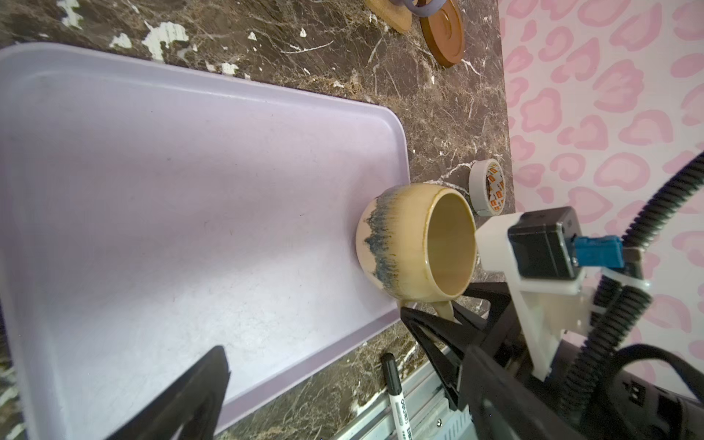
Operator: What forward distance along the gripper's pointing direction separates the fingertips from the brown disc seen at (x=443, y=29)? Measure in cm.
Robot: 38.8
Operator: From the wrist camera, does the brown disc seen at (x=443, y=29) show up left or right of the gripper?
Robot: right
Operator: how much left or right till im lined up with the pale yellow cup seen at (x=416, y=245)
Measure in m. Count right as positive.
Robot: 0.055
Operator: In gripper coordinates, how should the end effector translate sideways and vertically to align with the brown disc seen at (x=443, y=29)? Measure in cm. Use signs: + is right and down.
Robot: [15.8, -16.1]
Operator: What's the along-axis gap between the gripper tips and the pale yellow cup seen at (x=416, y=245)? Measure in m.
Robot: 0.089
